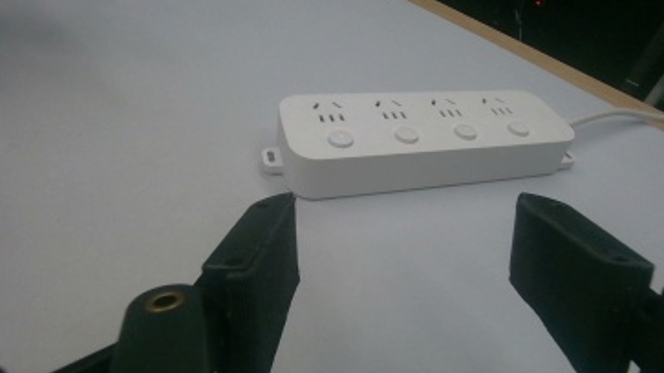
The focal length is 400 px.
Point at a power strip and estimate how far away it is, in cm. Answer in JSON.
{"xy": [366, 143], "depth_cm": 23.1}
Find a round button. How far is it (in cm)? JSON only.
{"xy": [339, 138], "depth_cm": 22.9}
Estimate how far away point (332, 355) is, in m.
0.171
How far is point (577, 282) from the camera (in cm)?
7.7
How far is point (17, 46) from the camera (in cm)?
30.3
